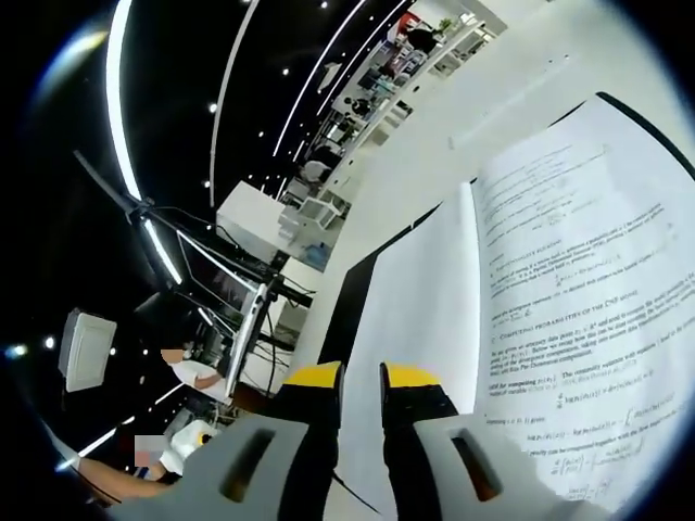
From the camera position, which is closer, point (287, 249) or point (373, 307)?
point (373, 307)

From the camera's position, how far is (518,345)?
96 mm

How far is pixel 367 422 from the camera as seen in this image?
0.575 ft

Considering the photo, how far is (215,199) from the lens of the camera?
3779 millimetres

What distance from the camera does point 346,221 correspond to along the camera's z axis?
0.719 m

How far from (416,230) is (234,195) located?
4826mm

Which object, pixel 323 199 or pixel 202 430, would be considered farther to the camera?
pixel 323 199

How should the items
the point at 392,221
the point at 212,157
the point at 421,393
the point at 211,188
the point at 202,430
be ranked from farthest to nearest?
the point at 211,188 > the point at 212,157 > the point at 392,221 > the point at 202,430 > the point at 421,393

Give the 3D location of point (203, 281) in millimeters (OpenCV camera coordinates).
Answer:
(-494, 52, 619)

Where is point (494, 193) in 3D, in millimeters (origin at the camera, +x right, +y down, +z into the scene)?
(119, -62, 166)

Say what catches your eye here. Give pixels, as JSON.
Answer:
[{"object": "printed page", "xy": [576, 282]}]

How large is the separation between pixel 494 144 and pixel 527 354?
24.5 centimetres

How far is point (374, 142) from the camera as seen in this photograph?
8.394 ft

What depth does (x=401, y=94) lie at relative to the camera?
1754 mm

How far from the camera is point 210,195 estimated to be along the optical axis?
11.541ft

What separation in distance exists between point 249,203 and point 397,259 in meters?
4.602

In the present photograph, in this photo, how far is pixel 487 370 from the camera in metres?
0.107

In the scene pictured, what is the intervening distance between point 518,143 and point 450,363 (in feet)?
0.681
